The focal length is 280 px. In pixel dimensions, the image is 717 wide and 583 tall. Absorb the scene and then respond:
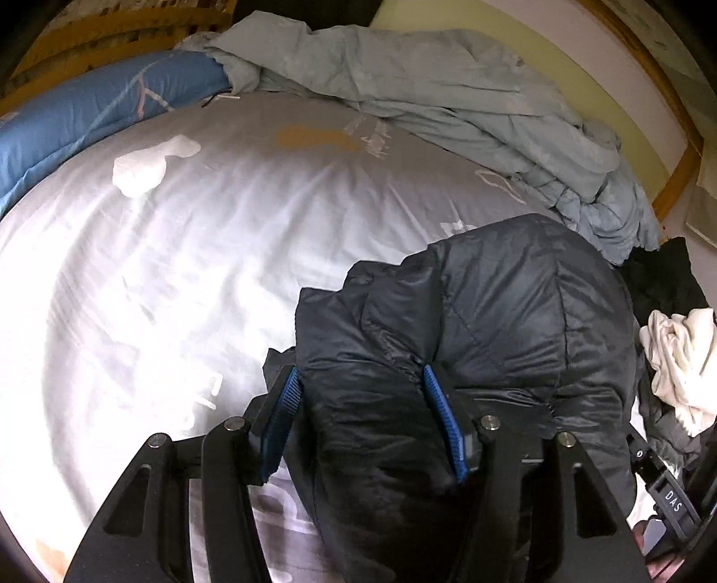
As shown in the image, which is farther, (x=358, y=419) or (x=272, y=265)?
(x=272, y=265)

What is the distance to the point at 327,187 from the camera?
271mm

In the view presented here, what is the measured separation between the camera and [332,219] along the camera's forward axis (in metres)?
0.238

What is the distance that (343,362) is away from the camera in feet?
0.342

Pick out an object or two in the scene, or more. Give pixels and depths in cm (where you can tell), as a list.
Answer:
- small white cloth [143, 166]: 19.8 cm
- crumpled light-blue duvet [425, 90]: 45.7 cm
- dark quilted puffer jacket [492, 314]
- blue pillow [89, 108]
- white bed sheet [201, 269]: 15.9 cm

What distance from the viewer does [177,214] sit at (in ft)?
0.586

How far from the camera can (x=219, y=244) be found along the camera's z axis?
0.580 ft

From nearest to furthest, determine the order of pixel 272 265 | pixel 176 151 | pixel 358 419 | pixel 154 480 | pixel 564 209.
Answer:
pixel 154 480 → pixel 358 419 → pixel 272 265 → pixel 176 151 → pixel 564 209

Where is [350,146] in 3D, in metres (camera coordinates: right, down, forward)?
(-0.009, -0.233, 0.373)

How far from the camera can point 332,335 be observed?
11.2 cm

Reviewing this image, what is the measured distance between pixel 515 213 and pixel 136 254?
57.8 cm

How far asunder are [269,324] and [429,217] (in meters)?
0.243

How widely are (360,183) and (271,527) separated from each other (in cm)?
32.4

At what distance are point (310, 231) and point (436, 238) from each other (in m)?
0.146

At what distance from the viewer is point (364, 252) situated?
0.227 m

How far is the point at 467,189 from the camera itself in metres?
0.440

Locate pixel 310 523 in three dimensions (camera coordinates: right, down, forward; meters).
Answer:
(-0.021, 0.101, 0.093)

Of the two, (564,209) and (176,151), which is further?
(564,209)
